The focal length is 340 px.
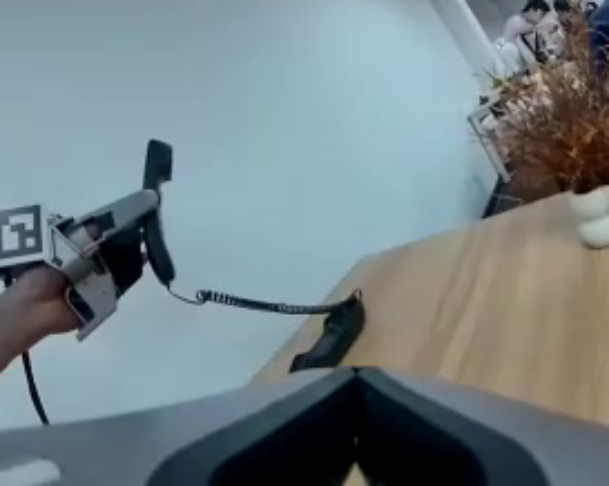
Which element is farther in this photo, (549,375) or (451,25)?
(451,25)

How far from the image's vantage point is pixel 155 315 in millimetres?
888

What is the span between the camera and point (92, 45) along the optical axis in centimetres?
91.1

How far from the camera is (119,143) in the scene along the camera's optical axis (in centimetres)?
92.5

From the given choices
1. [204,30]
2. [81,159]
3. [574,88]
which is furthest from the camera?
[204,30]

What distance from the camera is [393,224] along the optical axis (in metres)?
1.621

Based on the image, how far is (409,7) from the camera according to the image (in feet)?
8.793

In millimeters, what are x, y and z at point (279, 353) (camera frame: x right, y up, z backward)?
(-54, -230, -703)

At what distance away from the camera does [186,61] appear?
112.3 cm

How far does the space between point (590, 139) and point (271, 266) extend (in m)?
1.000

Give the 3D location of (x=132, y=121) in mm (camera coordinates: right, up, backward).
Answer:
(-539, 360, -964)

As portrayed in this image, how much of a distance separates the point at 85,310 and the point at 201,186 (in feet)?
2.516

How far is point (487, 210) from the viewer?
7.827 ft

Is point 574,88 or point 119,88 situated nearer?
point 574,88

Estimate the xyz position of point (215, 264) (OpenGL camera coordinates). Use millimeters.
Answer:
(-272, -67, -1036)

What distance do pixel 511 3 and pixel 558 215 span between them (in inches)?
218.65

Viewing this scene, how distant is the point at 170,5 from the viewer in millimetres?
1122

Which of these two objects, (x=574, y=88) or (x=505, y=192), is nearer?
(x=574, y=88)

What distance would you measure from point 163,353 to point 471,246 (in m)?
0.798

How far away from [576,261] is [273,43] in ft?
5.002

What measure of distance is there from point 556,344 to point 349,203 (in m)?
1.215

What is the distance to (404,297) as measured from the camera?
1.874 feet

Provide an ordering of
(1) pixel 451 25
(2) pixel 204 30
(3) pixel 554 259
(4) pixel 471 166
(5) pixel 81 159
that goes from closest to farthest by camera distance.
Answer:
(3) pixel 554 259, (5) pixel 81 159, (2) pixel 204 30, (4) pixel 471 166, (1) pixel 451 25
